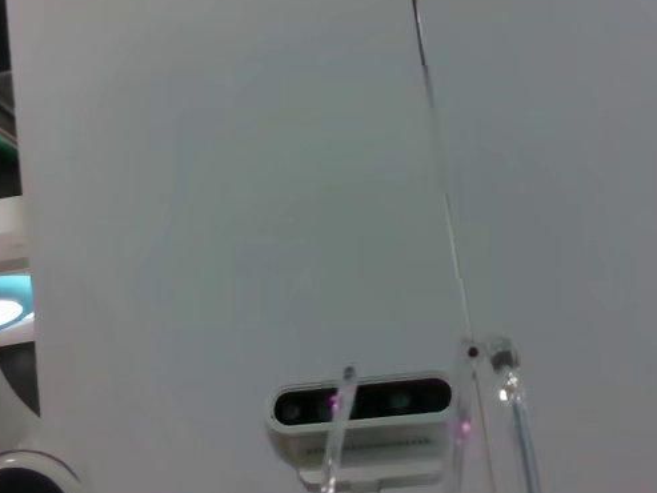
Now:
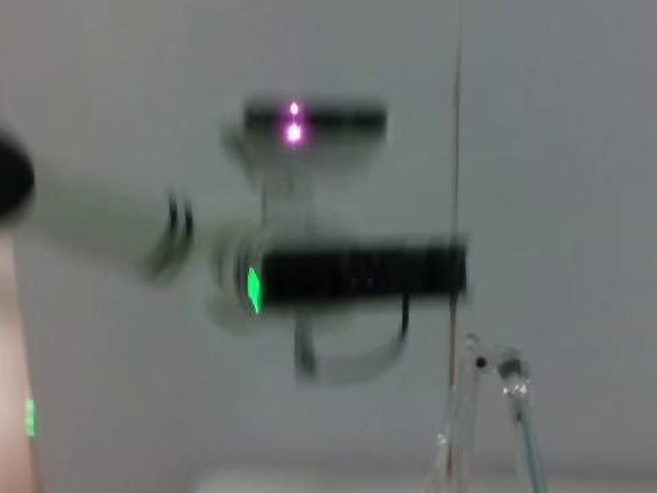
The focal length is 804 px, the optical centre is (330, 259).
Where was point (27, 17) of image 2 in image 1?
[75, 346]
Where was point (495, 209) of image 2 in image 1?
[536, 478]
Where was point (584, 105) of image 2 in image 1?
[601, 366]
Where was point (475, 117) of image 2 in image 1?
[499, 388]
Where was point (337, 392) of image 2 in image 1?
out of view
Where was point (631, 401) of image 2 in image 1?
out of view
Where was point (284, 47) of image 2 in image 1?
[310, 343]
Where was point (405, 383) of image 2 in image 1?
out of view
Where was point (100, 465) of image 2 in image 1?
out of view
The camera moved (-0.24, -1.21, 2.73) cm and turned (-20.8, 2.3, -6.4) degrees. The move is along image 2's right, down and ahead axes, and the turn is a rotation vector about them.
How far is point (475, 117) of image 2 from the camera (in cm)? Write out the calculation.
In image 1: (499, 388)
Lens distortion: small
Without the rotation = (499, 388) rotated by (20.8, -2.3, 6.4) degrees = (467, 110)
Disparity in x = 467 - 475 = -8 px, too small to triangulate
Estimated depth: about 67.9 cm
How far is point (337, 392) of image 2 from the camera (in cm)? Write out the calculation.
In image 1: out of view, so can't triangulate
Estimated depth: about 73.1 cm
